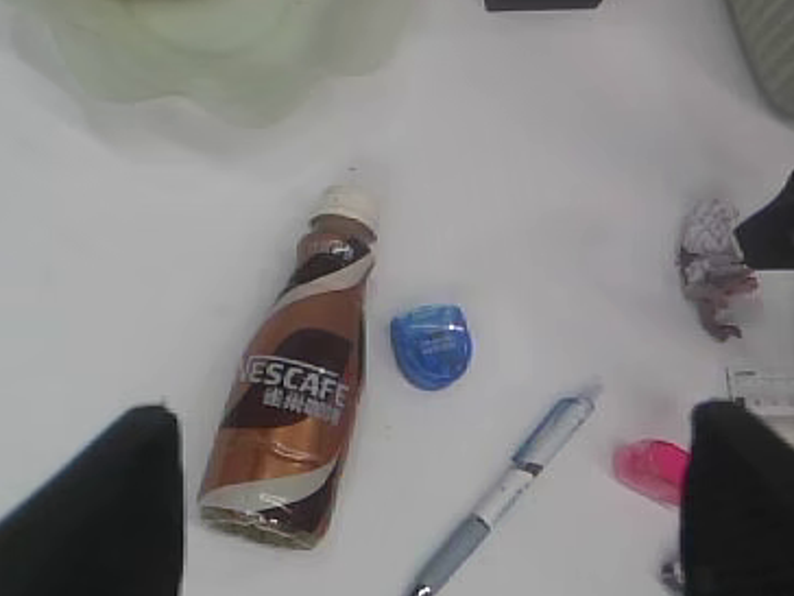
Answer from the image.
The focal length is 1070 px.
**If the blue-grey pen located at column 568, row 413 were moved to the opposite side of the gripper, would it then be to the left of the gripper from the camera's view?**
Yes

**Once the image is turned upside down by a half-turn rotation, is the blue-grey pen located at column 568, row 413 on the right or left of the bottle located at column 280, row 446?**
Left

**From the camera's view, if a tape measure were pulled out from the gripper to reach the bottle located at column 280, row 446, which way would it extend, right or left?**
Left

